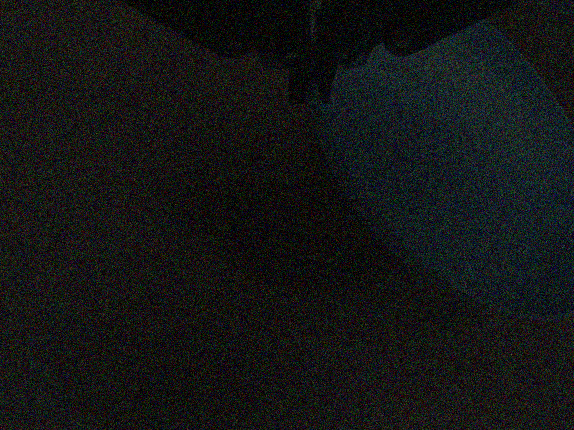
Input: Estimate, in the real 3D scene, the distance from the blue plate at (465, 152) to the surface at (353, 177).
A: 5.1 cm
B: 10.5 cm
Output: B
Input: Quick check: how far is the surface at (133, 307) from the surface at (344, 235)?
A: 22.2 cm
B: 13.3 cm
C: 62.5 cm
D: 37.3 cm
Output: B
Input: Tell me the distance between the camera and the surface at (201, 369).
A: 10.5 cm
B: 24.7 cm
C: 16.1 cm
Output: C
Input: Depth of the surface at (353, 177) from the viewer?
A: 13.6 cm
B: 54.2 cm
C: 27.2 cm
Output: A
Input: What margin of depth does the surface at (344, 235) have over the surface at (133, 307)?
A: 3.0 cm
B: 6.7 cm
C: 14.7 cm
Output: B
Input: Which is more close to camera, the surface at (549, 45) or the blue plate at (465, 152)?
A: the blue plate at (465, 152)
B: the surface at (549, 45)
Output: A
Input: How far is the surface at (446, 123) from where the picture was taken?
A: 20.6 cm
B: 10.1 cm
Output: A
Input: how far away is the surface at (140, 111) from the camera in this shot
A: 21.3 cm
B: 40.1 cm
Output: A
